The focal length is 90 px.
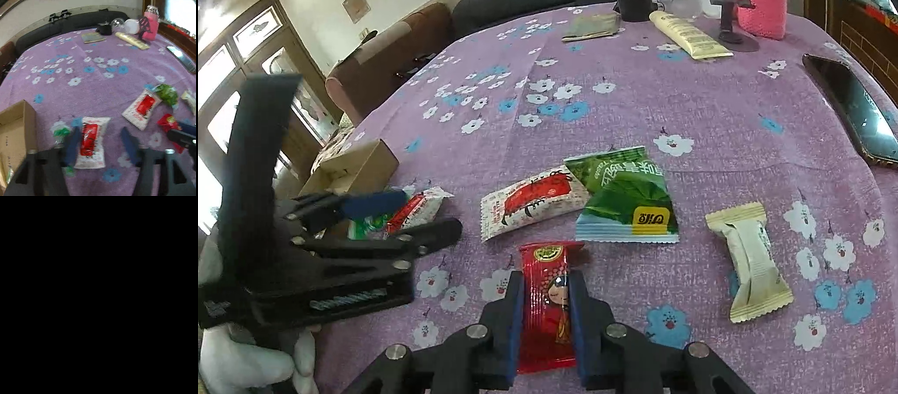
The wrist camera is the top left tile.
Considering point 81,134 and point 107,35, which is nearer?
point 81,134

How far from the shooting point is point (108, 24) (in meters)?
0.311

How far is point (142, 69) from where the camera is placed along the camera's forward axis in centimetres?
19.5

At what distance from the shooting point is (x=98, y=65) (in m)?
0.205

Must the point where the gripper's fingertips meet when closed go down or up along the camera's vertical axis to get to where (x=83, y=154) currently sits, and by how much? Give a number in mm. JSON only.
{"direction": "down", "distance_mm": 21}

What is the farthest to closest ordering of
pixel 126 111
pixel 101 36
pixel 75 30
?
pixel 75 30, pixel 101 36, pixel 126 111

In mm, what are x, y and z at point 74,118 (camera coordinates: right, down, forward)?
(-37, 32, 136)

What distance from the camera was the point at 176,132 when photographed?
83 mm

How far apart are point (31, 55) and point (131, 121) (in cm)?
47.4

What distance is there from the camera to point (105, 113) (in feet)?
0.455

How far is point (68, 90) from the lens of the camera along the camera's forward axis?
16.9 centimetres

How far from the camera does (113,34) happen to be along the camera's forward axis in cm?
35.7

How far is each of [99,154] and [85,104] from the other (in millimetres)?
81

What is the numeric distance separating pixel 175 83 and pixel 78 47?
314 mm

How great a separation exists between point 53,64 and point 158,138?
0.300 metres

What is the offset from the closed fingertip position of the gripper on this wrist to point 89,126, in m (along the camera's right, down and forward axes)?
(-0.014, -0.007, -0.017)

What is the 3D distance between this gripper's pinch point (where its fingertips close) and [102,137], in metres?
0.015

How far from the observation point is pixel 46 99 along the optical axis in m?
0.162

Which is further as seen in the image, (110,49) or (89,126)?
(110,49)

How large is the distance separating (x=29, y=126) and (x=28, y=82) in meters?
0.152

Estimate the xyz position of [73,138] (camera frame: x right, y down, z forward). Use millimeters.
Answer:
(-26, 42, 89)

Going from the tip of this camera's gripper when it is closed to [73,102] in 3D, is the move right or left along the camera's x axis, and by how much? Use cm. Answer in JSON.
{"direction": "left", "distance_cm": 4.4}

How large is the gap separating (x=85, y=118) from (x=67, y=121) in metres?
0.029

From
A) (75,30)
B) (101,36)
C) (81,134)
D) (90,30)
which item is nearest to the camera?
(81,134)

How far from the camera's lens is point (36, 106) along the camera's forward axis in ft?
0.506

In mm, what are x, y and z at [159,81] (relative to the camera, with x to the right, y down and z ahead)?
(135, -39, 171)
